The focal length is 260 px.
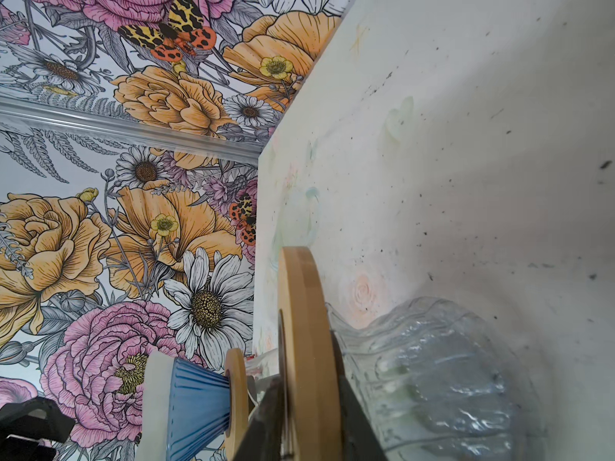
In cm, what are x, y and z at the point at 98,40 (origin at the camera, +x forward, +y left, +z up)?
(44.7, 34.9, 29.6)

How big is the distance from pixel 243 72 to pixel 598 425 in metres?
0.594

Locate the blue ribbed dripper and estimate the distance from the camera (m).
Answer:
[197, 398], 0.231 m

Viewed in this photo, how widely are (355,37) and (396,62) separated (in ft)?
0.334

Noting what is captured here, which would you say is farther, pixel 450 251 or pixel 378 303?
pixel 378 303

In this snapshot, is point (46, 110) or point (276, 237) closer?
point (276, 237)

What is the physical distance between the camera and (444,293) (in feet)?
0.585

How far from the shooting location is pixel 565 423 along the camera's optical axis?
0.378ft

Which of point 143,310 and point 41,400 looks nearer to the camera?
point 41,400

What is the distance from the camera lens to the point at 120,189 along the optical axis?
696mm

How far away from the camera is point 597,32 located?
0.121 m

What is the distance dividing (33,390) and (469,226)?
0.926m

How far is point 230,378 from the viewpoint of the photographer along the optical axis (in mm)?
259

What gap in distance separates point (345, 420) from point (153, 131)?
835 millimetres

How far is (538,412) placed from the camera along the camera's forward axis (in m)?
0.124

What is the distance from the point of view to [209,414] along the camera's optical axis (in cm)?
23.3

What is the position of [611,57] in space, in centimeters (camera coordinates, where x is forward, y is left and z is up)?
(11.6, -13.1, 7.0)

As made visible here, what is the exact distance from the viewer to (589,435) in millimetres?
108
